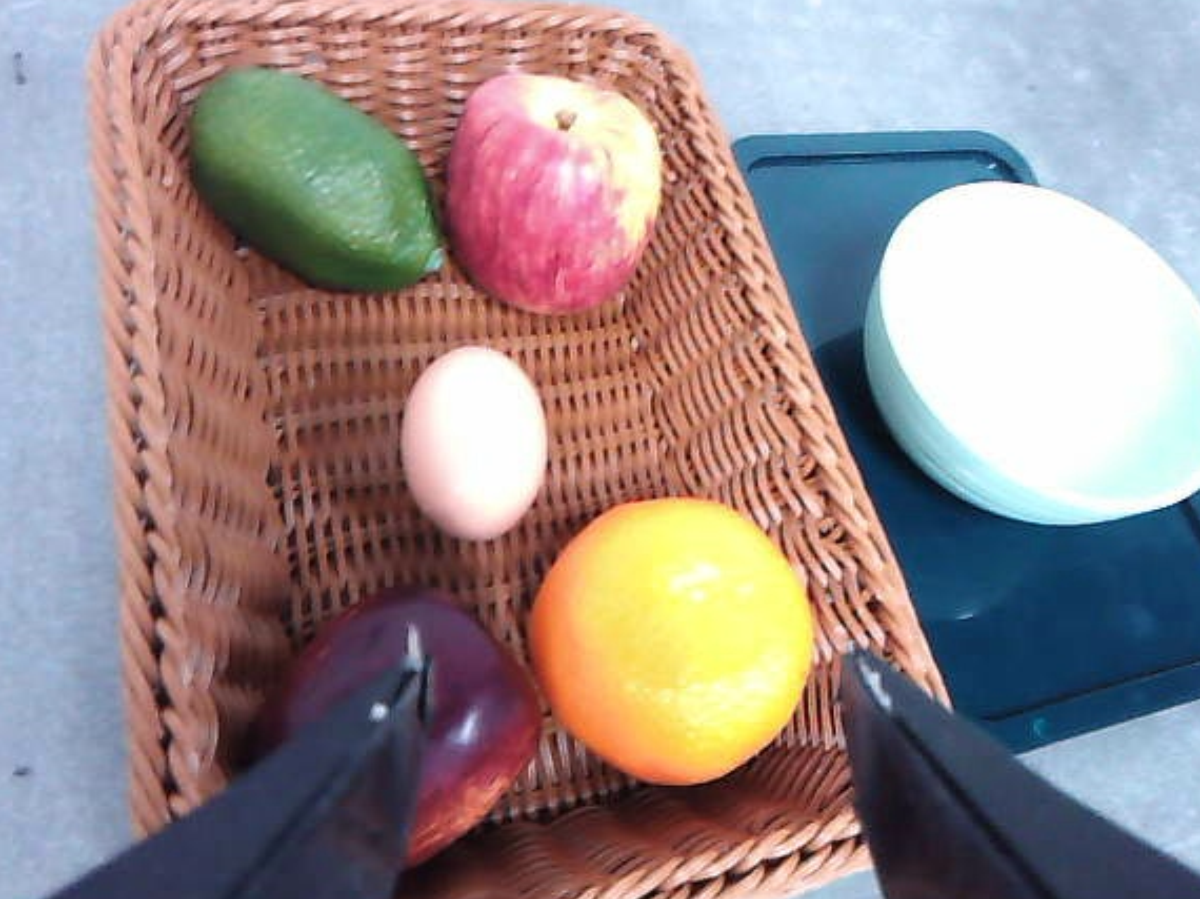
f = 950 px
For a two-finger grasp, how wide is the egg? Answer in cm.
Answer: 4.2 cm
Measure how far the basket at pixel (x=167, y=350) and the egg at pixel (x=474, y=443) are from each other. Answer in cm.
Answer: 8.4 cm
